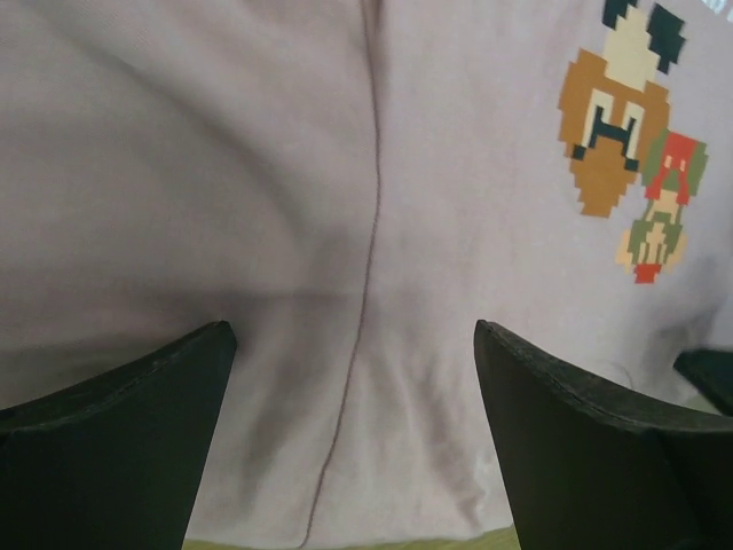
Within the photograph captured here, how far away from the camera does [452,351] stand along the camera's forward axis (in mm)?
216

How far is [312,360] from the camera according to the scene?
172 millimetres

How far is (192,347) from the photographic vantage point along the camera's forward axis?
0.390ft

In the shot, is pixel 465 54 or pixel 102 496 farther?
pixel 465 54

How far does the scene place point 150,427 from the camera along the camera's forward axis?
0.10m

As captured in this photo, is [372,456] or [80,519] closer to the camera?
[80,519]

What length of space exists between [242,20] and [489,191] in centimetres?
12.0

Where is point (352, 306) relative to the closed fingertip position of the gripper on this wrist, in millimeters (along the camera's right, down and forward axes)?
(-1, -6, 26)

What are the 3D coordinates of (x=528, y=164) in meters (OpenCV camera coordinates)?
(0.074, -0.054, 0.208)

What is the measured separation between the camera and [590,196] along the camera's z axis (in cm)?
24.2

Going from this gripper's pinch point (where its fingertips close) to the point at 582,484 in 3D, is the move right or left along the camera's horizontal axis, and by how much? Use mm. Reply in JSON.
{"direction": "right", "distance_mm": 42}

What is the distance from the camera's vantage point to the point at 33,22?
103mm

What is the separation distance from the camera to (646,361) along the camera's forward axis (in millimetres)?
342

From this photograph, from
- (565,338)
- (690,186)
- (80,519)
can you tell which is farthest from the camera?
(690,186)

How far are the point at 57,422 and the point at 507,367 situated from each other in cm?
9.6

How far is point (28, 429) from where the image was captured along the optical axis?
0.06 metres

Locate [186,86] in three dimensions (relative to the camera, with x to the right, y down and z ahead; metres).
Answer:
(-0.051, -0.054, 0.124)

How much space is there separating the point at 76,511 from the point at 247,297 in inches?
3.37

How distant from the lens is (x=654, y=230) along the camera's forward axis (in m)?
0.29

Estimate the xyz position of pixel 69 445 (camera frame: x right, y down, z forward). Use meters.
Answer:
(-0.047, 0.026, 0.070)

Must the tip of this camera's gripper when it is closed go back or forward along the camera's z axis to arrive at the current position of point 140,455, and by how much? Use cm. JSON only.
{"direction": "back", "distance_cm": 5.9}

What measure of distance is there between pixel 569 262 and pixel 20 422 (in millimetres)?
246

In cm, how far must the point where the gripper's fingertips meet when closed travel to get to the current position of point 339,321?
2.5

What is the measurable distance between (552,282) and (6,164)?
0.23 metres

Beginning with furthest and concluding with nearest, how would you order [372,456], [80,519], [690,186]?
[690,186] → [372,456] → [80,519]

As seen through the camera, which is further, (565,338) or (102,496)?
(565,338)

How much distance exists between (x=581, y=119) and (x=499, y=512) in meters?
0.24
